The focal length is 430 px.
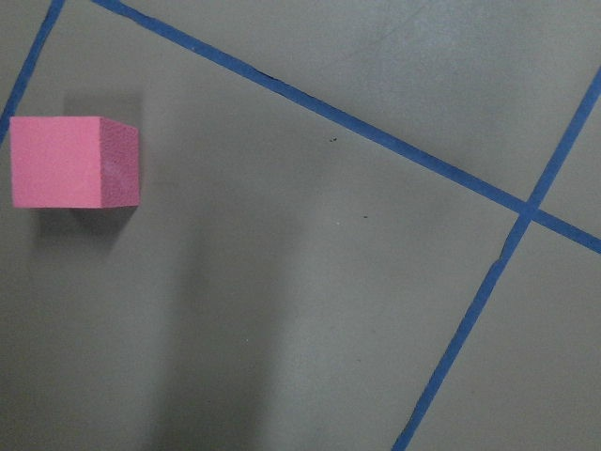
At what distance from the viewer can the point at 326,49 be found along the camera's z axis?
32.9cm

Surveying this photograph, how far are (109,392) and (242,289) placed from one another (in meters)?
0.14

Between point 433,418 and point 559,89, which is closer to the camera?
point 559,89

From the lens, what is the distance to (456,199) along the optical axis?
33.3 cm

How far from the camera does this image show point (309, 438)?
1.151 feet

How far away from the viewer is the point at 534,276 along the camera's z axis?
334 millimetres

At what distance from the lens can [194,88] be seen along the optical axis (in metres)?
0.34

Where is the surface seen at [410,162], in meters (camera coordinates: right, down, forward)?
(0.084, -0.047, 0.332)

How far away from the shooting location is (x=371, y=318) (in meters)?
0.34

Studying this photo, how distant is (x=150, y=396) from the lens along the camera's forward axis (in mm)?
354

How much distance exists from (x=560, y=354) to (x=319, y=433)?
0.20 m

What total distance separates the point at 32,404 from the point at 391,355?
0.30 meters

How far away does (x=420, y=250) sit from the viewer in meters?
0.34

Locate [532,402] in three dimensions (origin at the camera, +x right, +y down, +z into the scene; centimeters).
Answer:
(18.2, 14.0, 34.1)

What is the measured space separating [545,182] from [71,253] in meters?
0.37

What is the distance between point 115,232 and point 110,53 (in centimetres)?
14.0

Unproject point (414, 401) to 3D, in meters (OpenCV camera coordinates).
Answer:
(0.090, 0.141, 0.345)

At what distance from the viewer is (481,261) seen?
0.34 meters

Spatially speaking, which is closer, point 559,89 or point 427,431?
point 559,89

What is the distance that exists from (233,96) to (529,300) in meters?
0.28
